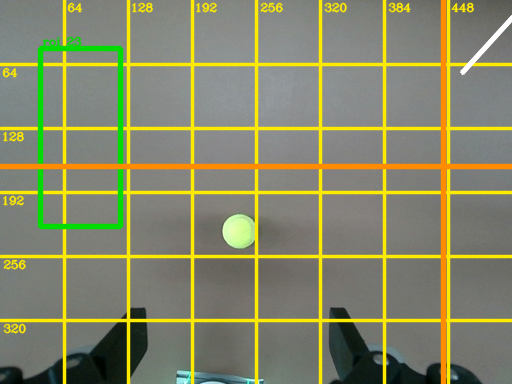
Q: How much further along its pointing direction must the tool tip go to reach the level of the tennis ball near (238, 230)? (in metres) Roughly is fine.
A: 0.40
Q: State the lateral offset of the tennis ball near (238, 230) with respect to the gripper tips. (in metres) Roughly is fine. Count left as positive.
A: 0.03
